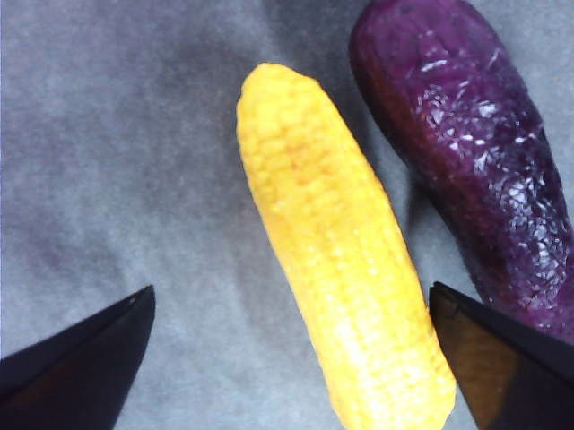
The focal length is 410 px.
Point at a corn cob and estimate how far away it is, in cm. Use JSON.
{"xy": [341, 252], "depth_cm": 11.1}
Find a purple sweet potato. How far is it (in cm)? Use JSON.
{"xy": [466, 152], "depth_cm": 11.4}
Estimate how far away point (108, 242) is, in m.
0.143
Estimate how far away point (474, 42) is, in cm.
10.5
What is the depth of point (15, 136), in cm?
13.2
